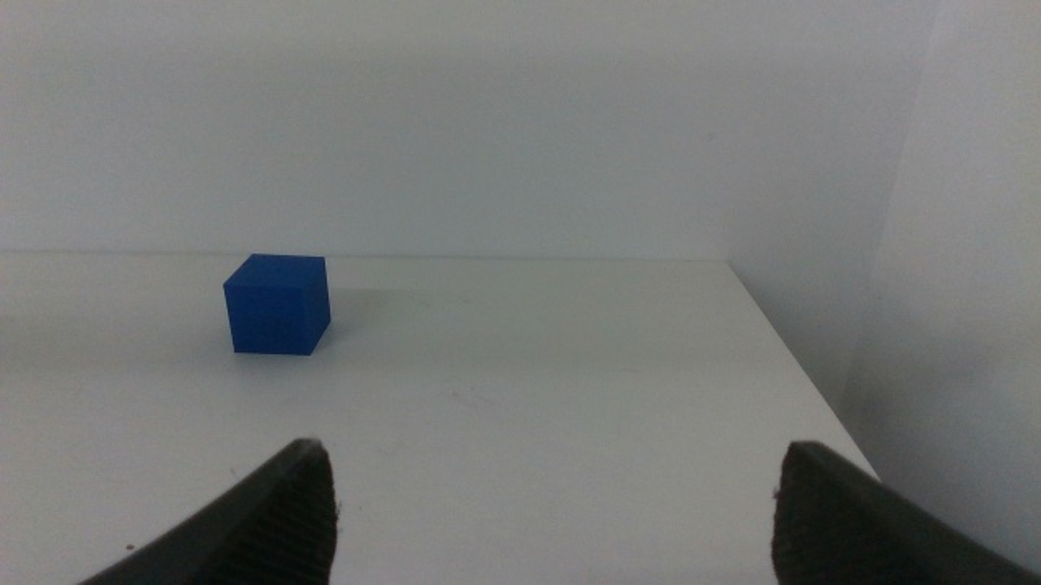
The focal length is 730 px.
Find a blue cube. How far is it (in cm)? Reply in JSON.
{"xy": [277, 290], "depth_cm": 47.6}
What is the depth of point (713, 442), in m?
0.417
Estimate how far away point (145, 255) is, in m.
0.654
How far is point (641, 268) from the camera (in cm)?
65.1
